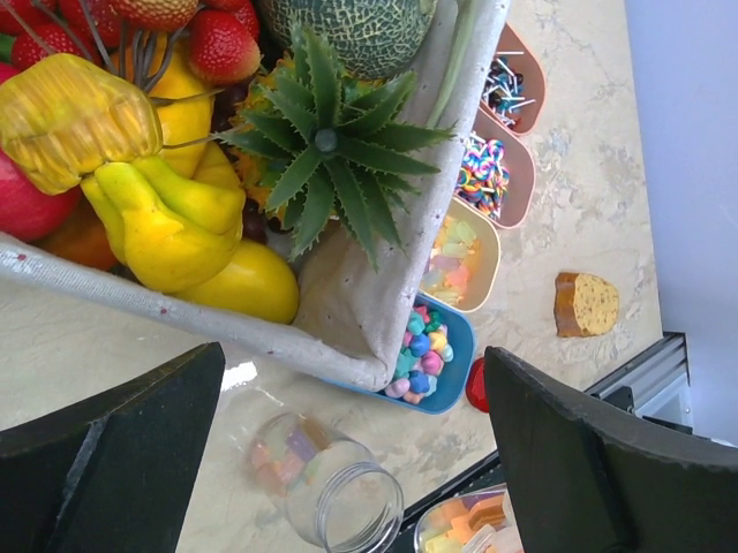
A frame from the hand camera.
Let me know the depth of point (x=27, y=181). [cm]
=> 18.4 cm
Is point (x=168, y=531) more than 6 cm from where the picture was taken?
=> yes
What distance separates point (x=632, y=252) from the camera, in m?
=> 0.700 m
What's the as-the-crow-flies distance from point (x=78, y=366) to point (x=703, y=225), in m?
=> 0.847 m
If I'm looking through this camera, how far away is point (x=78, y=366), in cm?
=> 30.7 cm
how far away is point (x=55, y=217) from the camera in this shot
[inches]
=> 8.0 in
